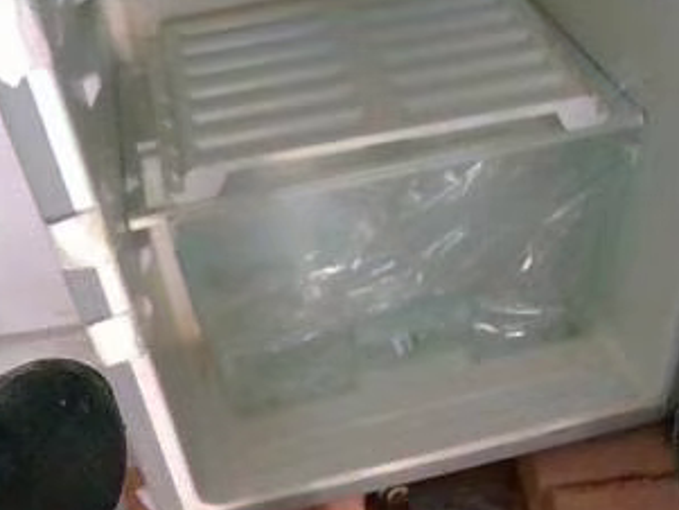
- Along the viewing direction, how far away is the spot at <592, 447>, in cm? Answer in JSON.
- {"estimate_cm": 74.6}
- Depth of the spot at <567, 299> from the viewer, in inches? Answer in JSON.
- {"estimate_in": 29.8}
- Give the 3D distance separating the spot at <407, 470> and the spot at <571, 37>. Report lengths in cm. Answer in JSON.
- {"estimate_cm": 35.3}
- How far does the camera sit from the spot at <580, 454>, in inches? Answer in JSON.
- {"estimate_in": 29.3}
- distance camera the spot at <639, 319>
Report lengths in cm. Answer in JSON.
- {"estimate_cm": 71.5}
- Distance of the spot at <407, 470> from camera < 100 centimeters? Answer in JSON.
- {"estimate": true}
